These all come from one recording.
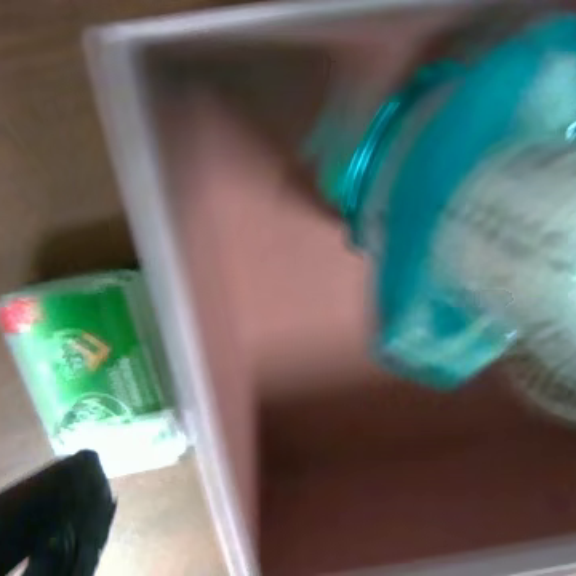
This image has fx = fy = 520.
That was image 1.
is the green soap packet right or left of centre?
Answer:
Left
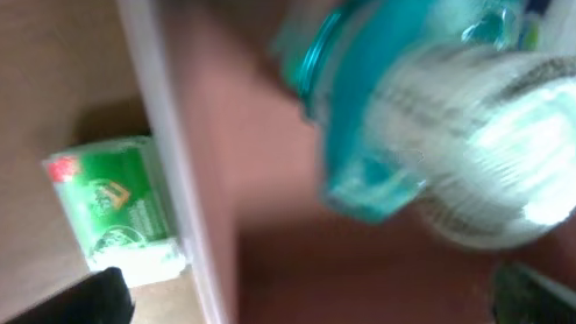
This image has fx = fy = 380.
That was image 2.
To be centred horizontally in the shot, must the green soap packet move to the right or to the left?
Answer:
Right
